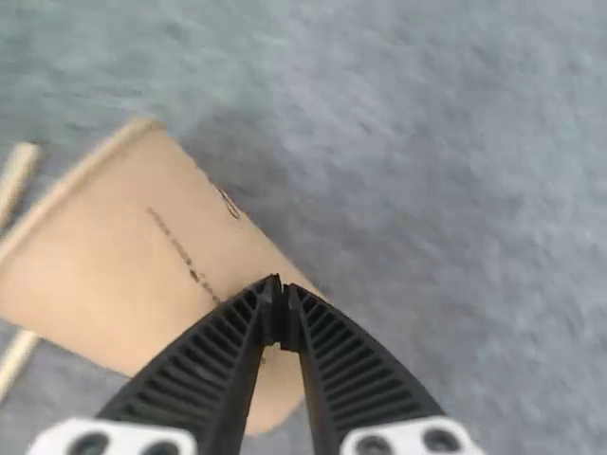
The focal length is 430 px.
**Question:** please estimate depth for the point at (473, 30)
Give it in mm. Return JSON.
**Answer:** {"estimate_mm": 187}

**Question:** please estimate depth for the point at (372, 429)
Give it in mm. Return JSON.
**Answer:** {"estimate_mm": 77}

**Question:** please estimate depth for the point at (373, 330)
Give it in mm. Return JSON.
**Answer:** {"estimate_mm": 172}

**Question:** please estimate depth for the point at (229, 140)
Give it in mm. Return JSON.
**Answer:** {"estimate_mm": 168}

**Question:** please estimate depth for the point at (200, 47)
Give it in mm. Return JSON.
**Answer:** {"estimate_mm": 168}

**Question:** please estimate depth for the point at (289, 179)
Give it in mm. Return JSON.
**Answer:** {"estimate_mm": 170}

